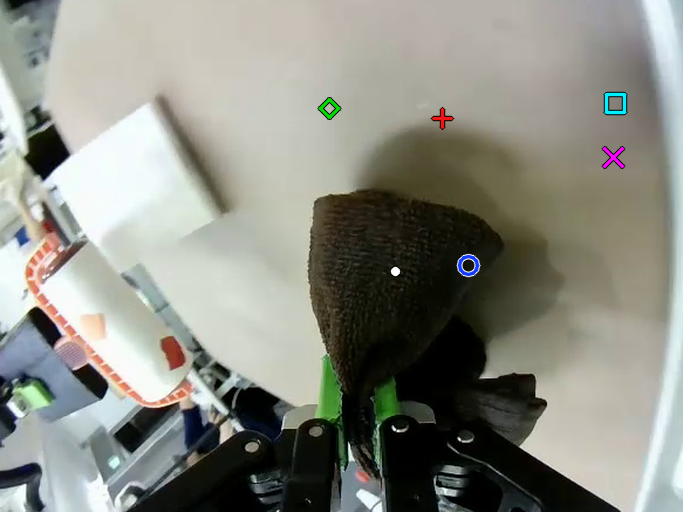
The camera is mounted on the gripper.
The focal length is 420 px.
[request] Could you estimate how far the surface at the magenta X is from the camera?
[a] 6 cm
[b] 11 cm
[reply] b
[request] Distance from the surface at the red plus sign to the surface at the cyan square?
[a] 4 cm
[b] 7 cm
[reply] b
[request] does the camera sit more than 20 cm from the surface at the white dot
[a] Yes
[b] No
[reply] b
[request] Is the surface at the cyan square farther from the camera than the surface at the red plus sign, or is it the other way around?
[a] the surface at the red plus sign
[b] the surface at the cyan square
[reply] a
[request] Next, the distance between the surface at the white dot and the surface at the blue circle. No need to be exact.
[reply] 2 cm
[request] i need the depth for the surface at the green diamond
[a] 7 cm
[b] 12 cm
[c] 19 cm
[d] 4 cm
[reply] c
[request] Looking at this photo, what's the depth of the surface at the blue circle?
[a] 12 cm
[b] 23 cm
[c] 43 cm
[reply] a
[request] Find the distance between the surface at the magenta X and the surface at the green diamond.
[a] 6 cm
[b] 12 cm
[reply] b
